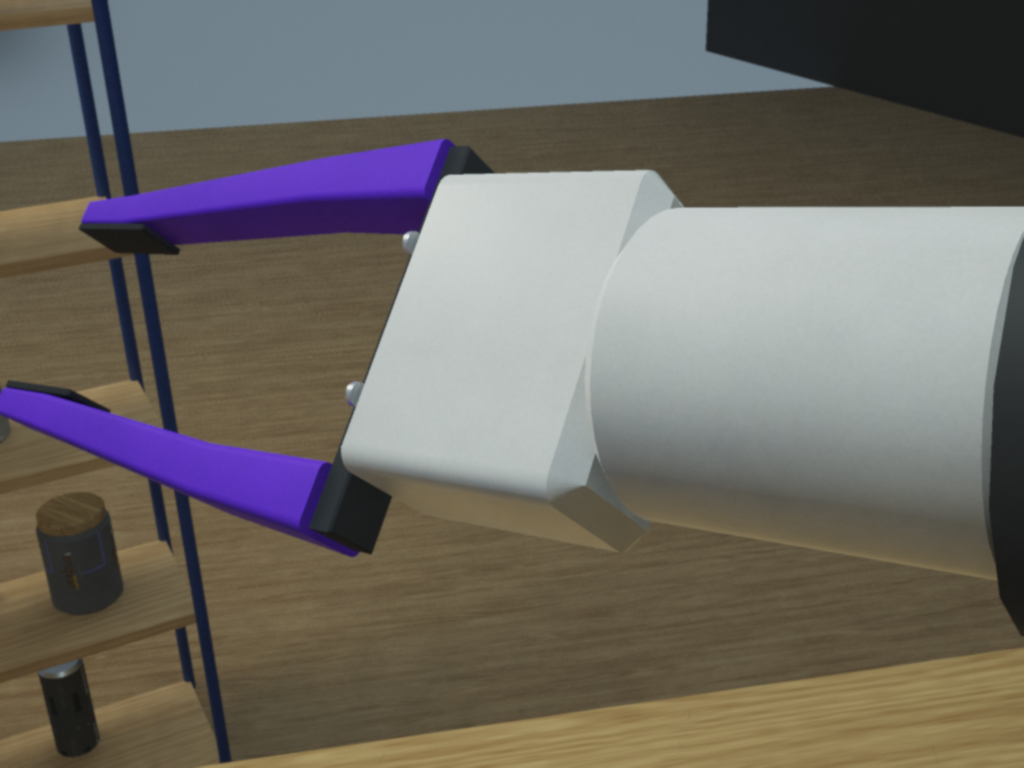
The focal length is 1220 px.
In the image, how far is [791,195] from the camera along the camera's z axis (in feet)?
11.753

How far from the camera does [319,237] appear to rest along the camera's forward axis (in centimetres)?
334.2

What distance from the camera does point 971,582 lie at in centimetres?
184.8

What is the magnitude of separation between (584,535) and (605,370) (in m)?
0.038

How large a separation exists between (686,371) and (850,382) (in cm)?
2.6

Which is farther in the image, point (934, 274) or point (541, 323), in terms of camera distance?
point (541, 323)

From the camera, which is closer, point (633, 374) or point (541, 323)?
point (633, 374)

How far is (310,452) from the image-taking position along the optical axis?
225.8 centimetres

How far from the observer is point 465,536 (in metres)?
1.993

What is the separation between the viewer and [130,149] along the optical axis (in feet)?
3.872

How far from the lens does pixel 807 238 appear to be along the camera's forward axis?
7.32 inches

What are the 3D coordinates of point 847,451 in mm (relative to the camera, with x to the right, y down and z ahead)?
(48, 10, 173)

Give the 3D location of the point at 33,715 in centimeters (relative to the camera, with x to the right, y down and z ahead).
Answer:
(-63.9, 44.3, 162.8)

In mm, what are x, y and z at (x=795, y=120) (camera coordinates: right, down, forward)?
(1015, -943, 4366)

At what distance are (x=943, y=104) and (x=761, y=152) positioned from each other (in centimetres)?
84.3

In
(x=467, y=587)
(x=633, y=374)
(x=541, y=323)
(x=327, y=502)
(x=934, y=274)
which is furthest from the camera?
(x=467, y=587)

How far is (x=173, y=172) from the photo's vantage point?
155.47 inches

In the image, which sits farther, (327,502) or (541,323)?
(327,502)

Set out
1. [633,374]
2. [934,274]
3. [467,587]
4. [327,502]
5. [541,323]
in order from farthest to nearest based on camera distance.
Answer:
[467,587] > [327,502] > [541,323] > [633,374] > [934,274]

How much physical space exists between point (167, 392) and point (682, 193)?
2554 mm

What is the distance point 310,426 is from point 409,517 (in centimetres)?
39.7

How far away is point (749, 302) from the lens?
7.21 inches

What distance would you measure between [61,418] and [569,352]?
149 mm
